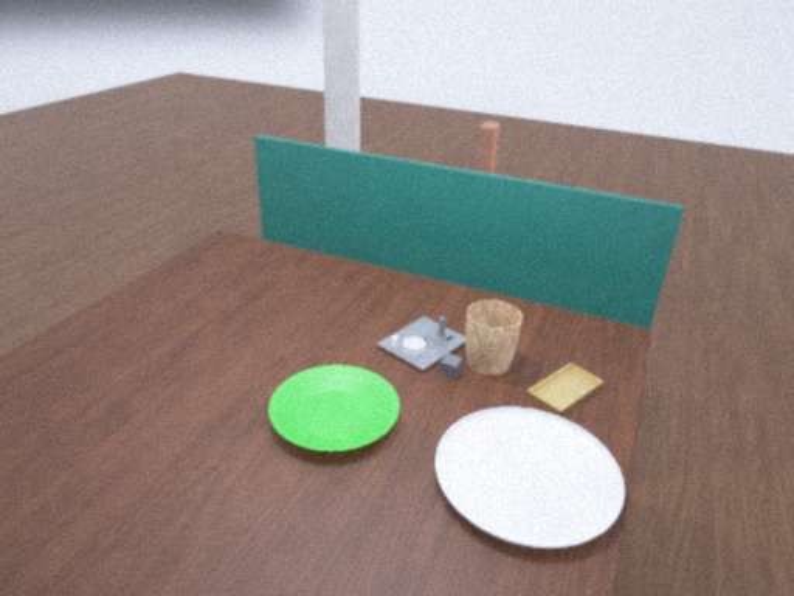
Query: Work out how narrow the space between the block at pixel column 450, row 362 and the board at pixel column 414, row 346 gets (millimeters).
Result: 14
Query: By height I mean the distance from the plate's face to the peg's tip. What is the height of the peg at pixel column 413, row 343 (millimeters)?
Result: 14
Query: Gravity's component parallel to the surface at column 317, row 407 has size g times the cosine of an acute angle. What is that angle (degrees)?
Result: 90
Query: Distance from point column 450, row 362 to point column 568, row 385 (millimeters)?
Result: 208
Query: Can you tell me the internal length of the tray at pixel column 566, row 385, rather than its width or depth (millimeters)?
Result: 117
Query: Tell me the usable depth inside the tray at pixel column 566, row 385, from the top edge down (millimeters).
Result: 8
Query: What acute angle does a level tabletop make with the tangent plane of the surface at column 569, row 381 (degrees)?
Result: 1
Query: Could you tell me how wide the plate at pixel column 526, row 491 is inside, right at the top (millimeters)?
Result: 259
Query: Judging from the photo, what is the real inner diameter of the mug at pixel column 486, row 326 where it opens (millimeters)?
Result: 92
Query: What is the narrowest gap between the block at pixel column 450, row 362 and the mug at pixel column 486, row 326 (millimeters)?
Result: 17
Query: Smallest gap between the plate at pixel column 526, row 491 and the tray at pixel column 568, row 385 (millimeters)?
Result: 25
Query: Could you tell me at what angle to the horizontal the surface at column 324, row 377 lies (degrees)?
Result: 25
